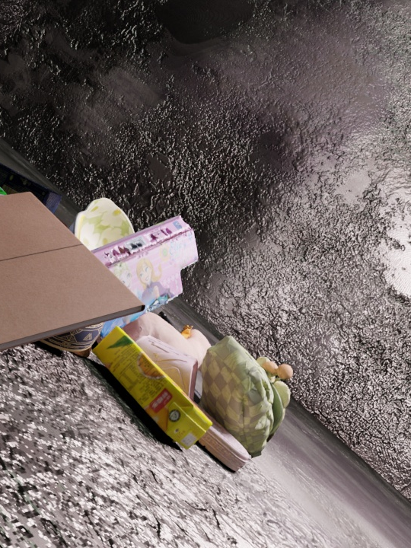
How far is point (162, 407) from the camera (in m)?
0.785
